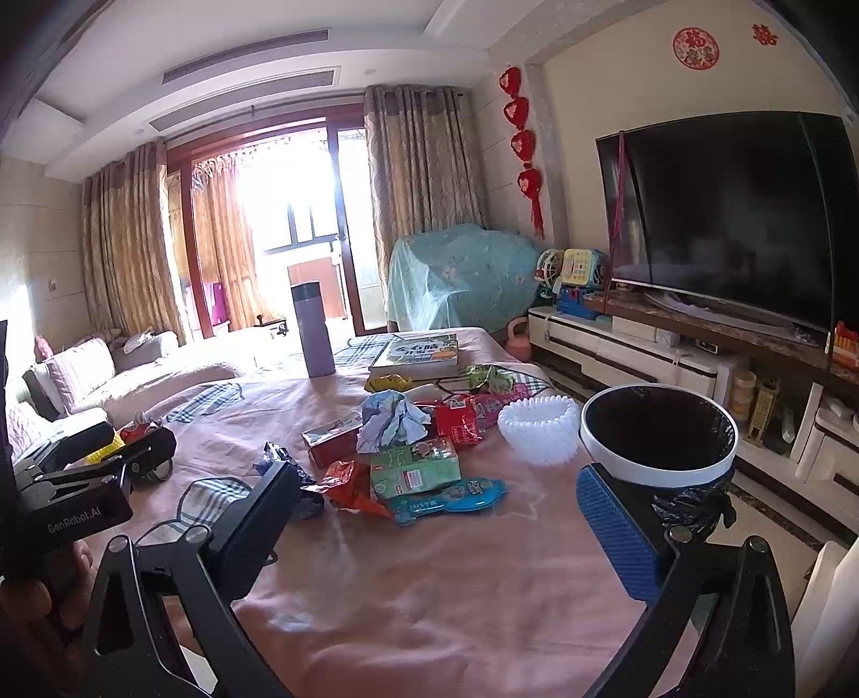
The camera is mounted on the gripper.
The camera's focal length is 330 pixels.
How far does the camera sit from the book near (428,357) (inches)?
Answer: 23.7 inches
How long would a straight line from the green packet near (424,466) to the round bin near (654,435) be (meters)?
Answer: 0.338 meters
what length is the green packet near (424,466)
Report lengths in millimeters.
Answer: 84 millimeters
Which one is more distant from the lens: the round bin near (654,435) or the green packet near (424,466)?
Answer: the round bin
